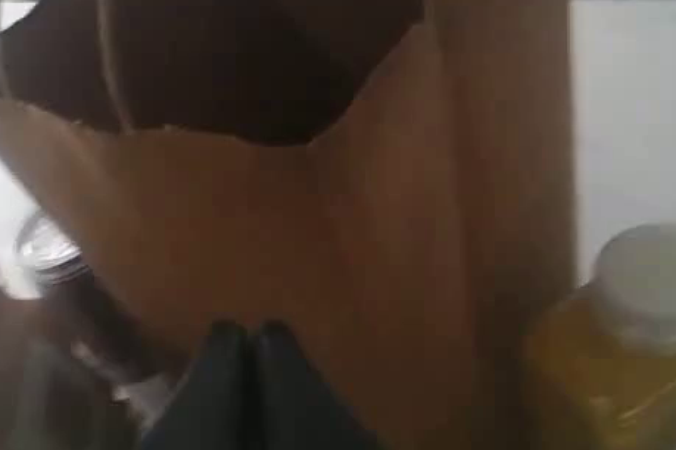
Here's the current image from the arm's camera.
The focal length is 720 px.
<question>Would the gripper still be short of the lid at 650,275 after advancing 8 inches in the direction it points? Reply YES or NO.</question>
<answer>NO</answer>
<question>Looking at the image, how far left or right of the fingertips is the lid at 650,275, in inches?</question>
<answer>right: 5.9</answer>
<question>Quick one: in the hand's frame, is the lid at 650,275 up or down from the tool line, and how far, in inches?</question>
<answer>down: 1.9</answer>
